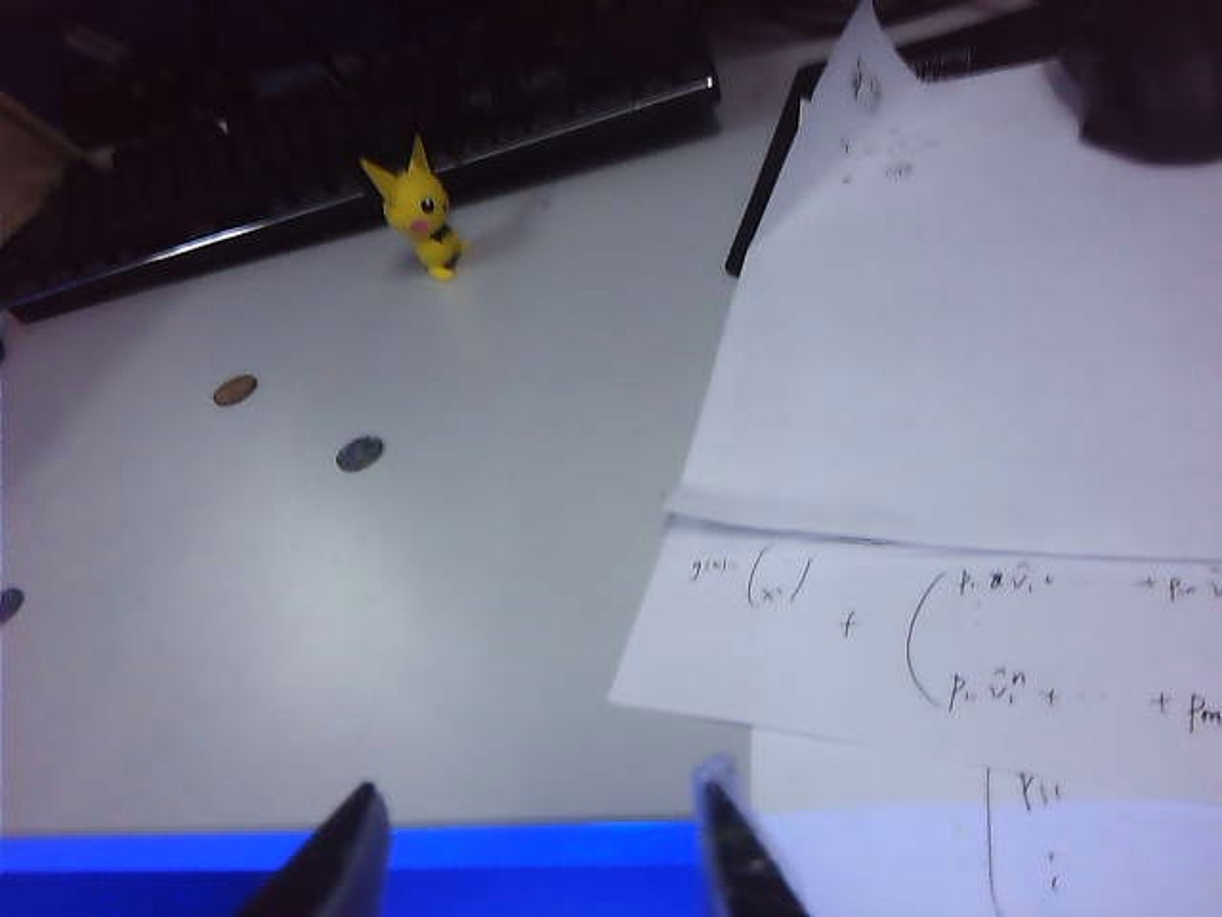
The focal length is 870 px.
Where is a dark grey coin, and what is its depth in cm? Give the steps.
Location: (361, 451)
Edge pixels: (337, 465), (383, 442)
Span in pixels = sqrt((383 - 337)^2 + (465 - 442)^2) = 51 px
Real span ≈ 2.0 cm
Depth = focal length * real span / span in pixels = 870 * 2.0 / 51 = 34.1 cm
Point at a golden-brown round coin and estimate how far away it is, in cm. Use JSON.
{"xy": [237, 392], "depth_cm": 39.9}
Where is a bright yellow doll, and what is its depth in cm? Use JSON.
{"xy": [422, 214], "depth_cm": 40.6}
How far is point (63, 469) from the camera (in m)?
0.390
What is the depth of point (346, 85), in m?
0.537
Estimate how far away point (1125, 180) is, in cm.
33.8
